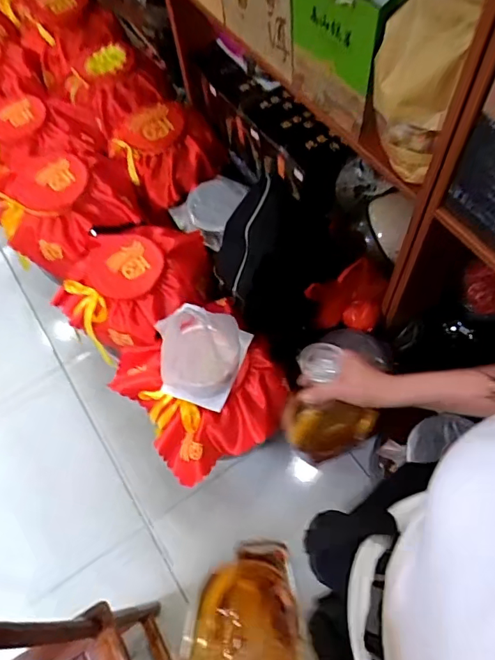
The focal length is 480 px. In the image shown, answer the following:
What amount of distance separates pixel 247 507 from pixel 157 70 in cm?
130.5

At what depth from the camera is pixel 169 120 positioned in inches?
53.29

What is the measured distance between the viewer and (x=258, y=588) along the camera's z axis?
0.35m

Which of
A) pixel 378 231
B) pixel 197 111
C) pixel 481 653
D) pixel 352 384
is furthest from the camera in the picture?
pixel 197 111

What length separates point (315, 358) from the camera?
0.59 metres

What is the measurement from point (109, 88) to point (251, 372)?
0.98 meters

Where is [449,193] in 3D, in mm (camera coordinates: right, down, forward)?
(341, -230, 793)

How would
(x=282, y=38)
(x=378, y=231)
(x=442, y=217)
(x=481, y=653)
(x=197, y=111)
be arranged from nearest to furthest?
(x=481, y=653), (x=442, y=217), (x=282, y=38), (x=378, y=231), (x=197, y=111)

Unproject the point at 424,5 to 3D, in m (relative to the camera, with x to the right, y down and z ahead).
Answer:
(0.268, -0.492, 0.719)

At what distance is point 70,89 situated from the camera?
1.45 meters

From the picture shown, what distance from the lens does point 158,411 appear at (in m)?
1.08

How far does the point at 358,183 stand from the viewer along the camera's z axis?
1.23 m

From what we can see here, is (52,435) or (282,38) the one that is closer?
(282,38)

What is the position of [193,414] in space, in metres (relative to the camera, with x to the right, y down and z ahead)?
(-0.115, 0.183, 1.029)

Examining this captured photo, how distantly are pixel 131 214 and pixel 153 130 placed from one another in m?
0.26

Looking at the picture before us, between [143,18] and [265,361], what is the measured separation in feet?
3.97

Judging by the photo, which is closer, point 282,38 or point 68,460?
point 282,38

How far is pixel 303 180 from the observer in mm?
1152

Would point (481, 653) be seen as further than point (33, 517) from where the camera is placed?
No

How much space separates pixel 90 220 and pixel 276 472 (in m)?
0.85

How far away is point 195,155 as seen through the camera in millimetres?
1360

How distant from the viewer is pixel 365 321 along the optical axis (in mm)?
1149

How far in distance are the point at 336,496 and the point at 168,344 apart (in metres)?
0.73
